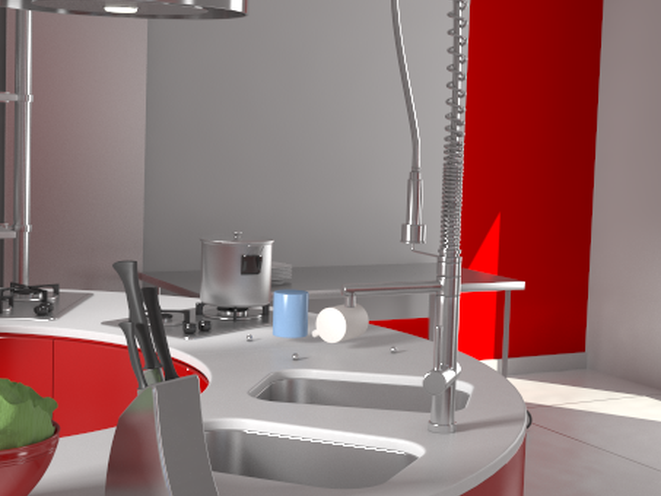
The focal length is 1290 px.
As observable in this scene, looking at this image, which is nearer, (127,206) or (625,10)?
(127,206)

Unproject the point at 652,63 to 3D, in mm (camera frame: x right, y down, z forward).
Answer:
(1713, -981, 6814)

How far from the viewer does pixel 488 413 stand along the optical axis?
2347mm

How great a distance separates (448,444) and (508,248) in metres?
4.98

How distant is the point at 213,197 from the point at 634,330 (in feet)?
8.37

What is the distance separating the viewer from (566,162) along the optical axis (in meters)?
7.15

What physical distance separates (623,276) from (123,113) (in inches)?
119

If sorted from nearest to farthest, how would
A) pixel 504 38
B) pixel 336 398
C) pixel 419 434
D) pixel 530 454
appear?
pixel 419 434 → pixel 336 398 → pixel 530 454 → pixel 504 38

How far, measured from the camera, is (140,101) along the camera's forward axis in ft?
18.2

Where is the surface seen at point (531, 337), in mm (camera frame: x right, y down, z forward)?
(1120, 498, 7169)

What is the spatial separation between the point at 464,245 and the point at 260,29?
5.75 feet

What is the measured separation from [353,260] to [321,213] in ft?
0.96

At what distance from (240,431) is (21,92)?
312 cm

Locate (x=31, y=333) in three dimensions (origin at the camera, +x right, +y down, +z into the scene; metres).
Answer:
(-0.71, 0.20, 3.11)

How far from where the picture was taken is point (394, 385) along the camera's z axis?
8.74 ft

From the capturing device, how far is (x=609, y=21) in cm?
712

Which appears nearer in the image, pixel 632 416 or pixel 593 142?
pixel 632 416

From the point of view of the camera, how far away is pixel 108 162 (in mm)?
5526

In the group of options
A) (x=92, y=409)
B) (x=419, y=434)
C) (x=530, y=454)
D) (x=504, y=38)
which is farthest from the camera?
(x=504, y=38)

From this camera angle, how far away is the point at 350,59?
20.0 feet

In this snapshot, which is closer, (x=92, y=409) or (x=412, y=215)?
(x=412, y=215)

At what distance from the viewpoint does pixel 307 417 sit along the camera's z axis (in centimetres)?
227

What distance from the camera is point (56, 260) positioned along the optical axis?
5466 millimetres
